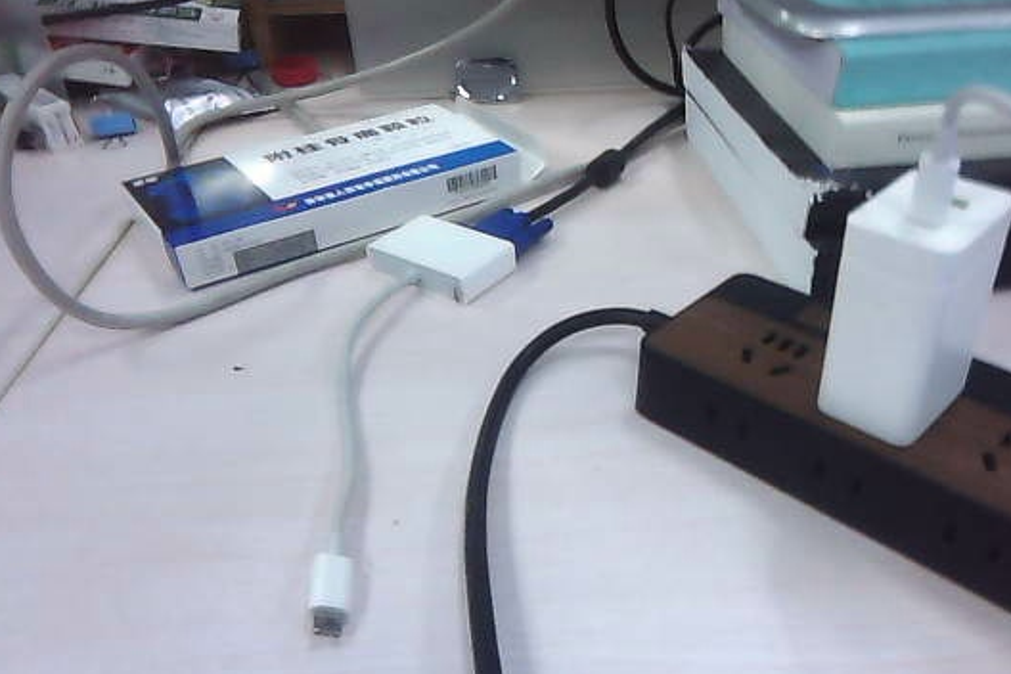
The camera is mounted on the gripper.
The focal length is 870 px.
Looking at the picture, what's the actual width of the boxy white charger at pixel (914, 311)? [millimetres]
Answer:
48
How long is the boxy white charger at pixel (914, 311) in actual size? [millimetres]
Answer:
83
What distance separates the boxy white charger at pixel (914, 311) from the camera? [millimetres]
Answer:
243
